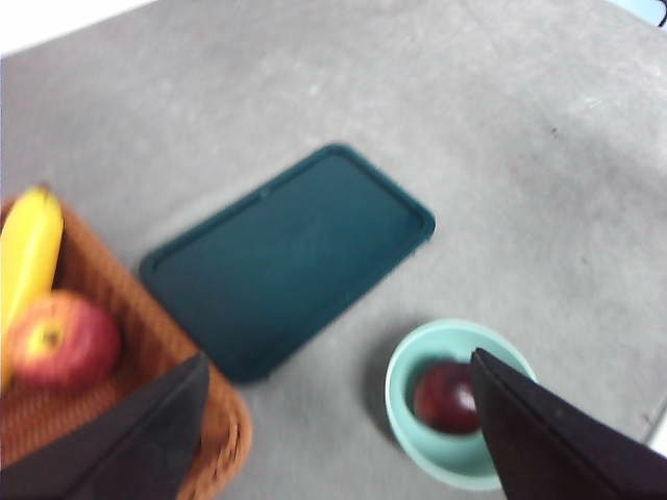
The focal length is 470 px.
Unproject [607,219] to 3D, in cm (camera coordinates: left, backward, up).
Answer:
(-29.8, -53.4, 3.5)

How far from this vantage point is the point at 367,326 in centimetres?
43.3

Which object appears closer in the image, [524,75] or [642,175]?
[642,175]

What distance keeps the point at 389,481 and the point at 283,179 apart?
30.9 cm

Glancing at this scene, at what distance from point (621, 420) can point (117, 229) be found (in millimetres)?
490

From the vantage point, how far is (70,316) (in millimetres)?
329

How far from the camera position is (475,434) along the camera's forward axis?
0.373m

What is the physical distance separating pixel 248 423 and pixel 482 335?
0.638 feet

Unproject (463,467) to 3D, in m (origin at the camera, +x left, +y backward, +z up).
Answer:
(-0.093, -0.362, -0.165)

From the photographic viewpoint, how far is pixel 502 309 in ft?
1.501

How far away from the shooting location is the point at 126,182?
0.490m

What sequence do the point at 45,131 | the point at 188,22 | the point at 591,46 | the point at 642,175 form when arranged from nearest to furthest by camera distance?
the point at 45,131 → the point at 642,175 → the point at 188,22 → the point at 591,46

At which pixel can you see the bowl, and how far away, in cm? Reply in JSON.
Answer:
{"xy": [412, 400], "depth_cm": 39.6}

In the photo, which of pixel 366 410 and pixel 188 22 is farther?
pixel 188 22

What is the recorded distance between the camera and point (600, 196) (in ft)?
1.812

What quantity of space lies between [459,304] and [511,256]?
8.6 centimetres

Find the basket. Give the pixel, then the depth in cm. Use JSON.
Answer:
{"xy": [157, 345], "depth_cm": 34.5}

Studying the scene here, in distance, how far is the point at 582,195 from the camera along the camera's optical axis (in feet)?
1.805

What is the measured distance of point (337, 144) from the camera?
0.544 m

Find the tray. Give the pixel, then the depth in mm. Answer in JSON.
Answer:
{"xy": [287, 255], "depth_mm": 460}
